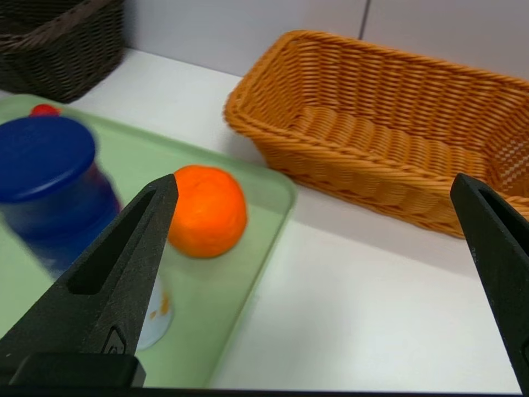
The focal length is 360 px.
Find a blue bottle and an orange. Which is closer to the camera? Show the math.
Blue bottle: pixel (30, 172), depth ≈ 12.8 cm
Orange: pixel (209, 221), depth ≈ 26.5 cm
Comparison: 12.8 < 26.5
Answer: blue bottle
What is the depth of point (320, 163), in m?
0.311
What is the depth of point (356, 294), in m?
0.299
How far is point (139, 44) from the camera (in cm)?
53.0
